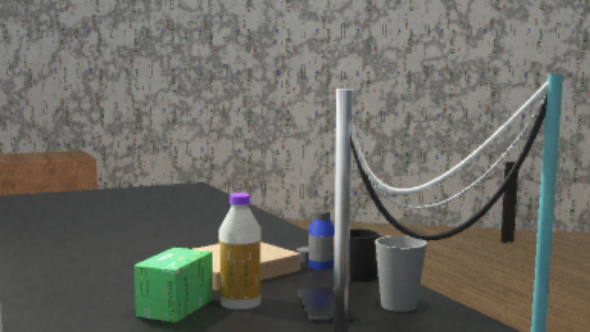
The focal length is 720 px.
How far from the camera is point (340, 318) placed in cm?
89.2

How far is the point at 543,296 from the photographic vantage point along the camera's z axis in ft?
2.685

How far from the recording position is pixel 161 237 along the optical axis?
158.4cm

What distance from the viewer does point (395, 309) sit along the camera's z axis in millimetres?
1113

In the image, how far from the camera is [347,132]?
33.90 inches

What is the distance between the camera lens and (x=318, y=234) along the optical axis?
4.381ft

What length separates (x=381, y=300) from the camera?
1.135 m

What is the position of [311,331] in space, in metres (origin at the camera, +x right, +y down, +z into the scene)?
(0.024, 0.238, 1.028)

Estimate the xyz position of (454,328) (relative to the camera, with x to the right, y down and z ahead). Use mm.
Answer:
(233, 237, 1041)

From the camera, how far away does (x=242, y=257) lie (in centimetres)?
111.0
